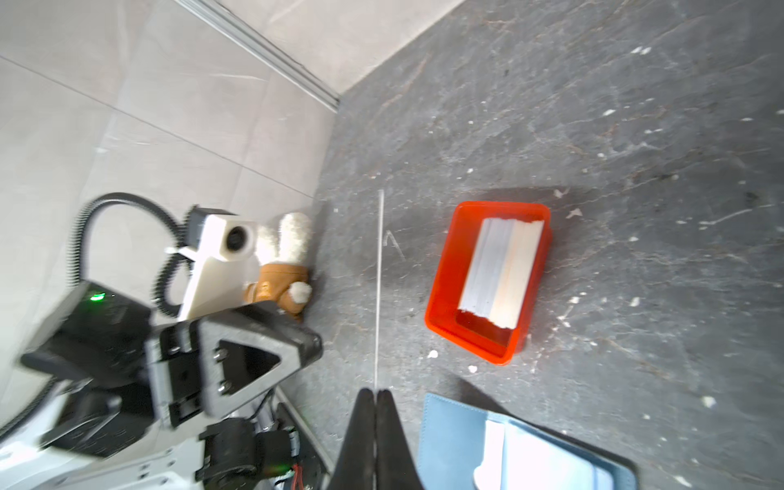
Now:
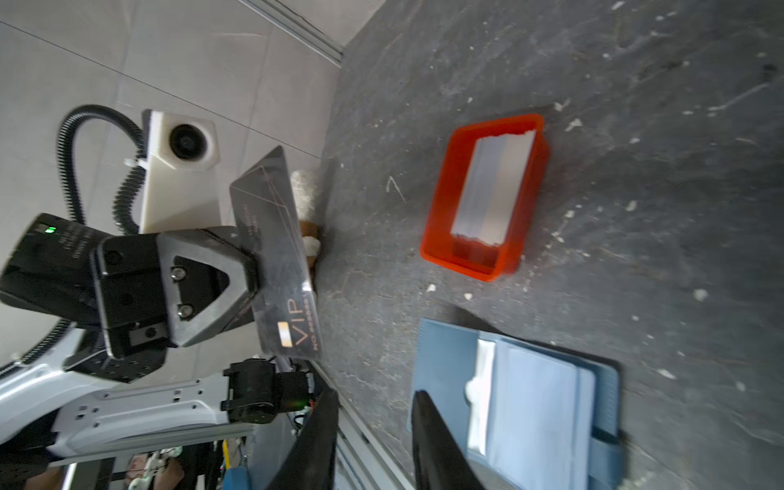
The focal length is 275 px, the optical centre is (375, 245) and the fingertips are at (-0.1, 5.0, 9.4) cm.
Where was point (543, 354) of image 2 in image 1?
[556, 446]
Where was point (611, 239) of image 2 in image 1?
[618, 332]
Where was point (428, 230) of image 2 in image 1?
[433, 300]
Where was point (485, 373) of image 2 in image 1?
[495, 461]
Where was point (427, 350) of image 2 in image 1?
[433, 427]
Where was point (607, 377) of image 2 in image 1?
[624, 479]
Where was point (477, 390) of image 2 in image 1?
[486, 479]
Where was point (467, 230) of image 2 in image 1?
[476, 308]
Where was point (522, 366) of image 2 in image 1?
[535, 456]
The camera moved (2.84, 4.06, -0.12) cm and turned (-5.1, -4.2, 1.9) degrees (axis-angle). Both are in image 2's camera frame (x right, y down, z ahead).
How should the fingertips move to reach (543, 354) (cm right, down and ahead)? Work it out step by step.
Match in image 1: (556, 446)
Lens distortion: small, but non-square pixels can throw off triangulation
Estimated depth: about 20.9 cm
Right of the camera: about 12.8 cm
Down from the camera: about 7.8 cm
From the fingertips = (right, down, depth) - fingertips = (12.8, 7.8, 20.9) - (-0.1, 5.0, 9.4) = (12.9, 2.8, 11.5) cm
Is that point where the fingertips would close? no
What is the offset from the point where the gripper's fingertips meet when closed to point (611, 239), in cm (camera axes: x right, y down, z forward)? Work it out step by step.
Match in image 1: (618, 332)
Lens distortion: small, but non-square pixels can throw off triangulation
Estimated depth: about 19.6 cm
Right of the camera: about 17.0 cm
Down from the camera: about -0.4 cm
From the fingertips = (right, down, depth) - fingertips = (17.0, -0.4, 19.6) - (-0.1, 5.0, 9.4) = (17.1, -5.4, 10.2) cm
Is that point where the fingertips would close? no
